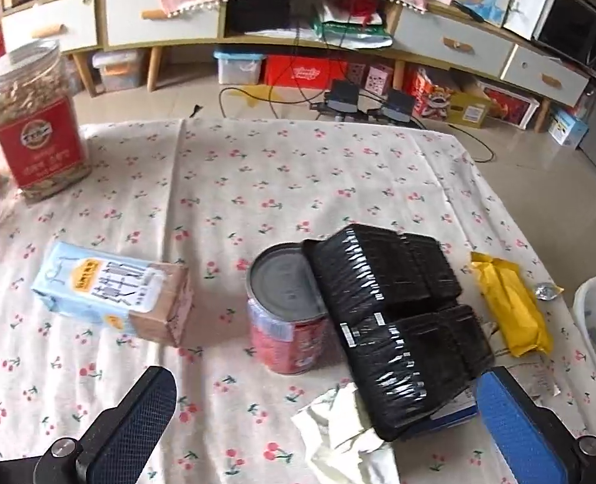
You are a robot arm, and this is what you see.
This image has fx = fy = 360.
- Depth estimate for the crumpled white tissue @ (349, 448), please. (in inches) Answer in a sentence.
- The crumpled white tissue @ (349, 448) sits about 6.5 inches away.
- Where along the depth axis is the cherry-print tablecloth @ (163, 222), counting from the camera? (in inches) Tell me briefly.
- Approximately 12.0 inches.
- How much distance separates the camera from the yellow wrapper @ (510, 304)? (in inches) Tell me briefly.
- Looks like 10.4 inches.
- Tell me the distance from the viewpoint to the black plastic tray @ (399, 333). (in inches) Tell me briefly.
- Depth: 6.1 inches.
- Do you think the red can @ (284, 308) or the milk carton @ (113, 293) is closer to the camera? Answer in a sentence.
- The red can is nearer.
